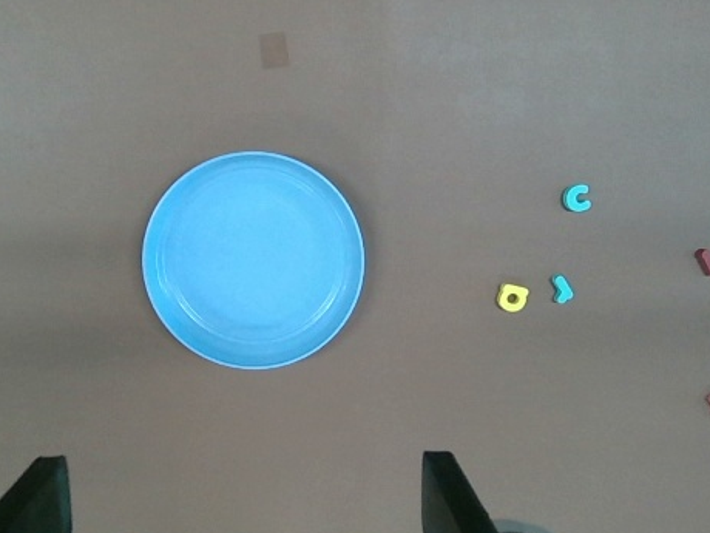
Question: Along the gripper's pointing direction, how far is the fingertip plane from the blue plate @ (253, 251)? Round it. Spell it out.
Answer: fifteen inches

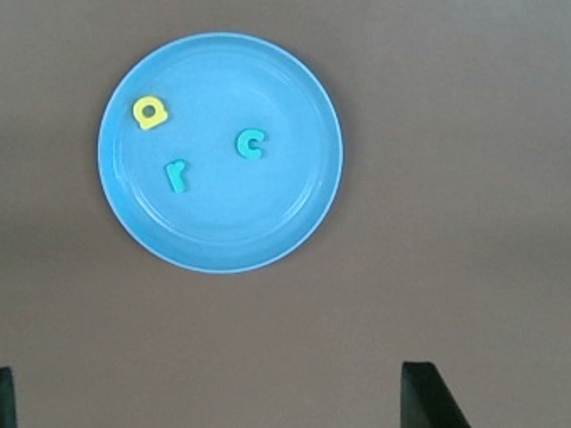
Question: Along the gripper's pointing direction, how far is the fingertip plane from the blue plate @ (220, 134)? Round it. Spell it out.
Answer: fifteen inches

